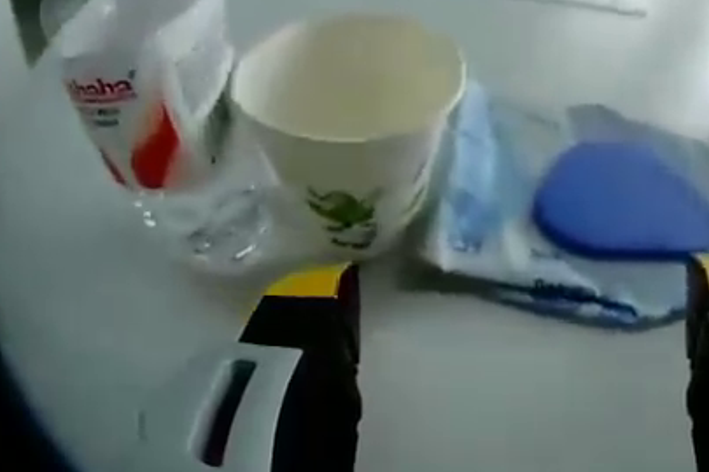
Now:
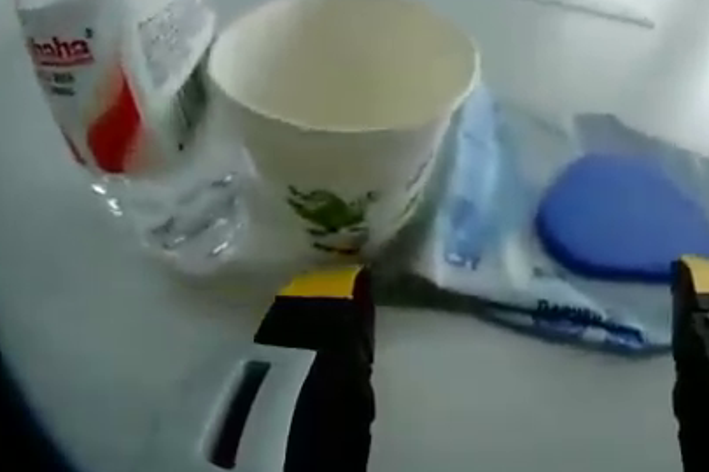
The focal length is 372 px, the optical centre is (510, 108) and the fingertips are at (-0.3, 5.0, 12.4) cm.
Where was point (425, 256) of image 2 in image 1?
[431, 244]
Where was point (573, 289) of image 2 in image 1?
[569, 268]
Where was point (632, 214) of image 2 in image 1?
[624, 197]
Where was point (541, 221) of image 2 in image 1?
[538, 207]
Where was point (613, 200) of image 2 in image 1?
[606, 185]
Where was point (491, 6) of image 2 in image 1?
[485, 8]
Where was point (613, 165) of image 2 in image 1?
[604, 152]
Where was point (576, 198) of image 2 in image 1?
[570, 185]
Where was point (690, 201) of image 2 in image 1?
[681, 183]
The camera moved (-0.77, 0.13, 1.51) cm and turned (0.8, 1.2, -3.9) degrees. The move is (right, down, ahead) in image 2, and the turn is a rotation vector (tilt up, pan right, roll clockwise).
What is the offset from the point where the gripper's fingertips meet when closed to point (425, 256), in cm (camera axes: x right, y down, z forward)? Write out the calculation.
In image 1: (431, 244)
Lens distortion: small
With the camera's turn undone = (431, 244) rotated by (-0.8, -1.2, 3.9) degrees = (413, 245)
Parallax in x = 413 - 425 = -12 px
Pixels from centre = 413 - 510 = -97 px
Depth = (focal length * move right - pixels from centre * move ahead) / parallax = (372 * (-0.77) - (-97) * 1.51) / (-12) = (-286.44 - (-146.47)) / (-12) = -139.97 / (-12) = 11.7 cm
Right of the camera ~ -2.9 cm
Down from the camera ~ 5.0 cm
From the fingertips = (right, down, depth) - fingertips = (-2.9, 5.0, 11.7) - (-0.3, 5.0, 12.4) = (-2.6, 0.0, -0.7) cm
Between the fingers? maybe
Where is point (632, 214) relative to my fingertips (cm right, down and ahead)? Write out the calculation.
In image 1: (624, 197)
Lens distortion: too large to triangulate
Depth ~ 16.9 cm
Right of the camera ~ 5.9 cm
Down from the camera ~ 5.1 cm
From the fingertips = (right, down, depth) - fingertips = (5.9, 5.1, 16.9) - (-0.3, 5.0, 12.4) = (6.2, 0.1, 4.5) cm
Between the fingers? no
